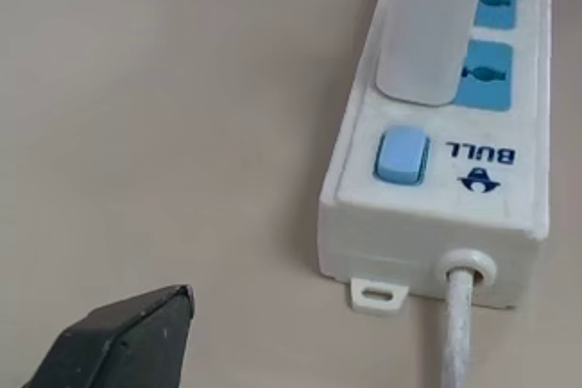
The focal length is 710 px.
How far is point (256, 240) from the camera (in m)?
0.200
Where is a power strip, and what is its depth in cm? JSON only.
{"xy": [434, 190], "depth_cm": 16.9}
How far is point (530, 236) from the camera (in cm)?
16.5
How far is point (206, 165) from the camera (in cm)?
21.6
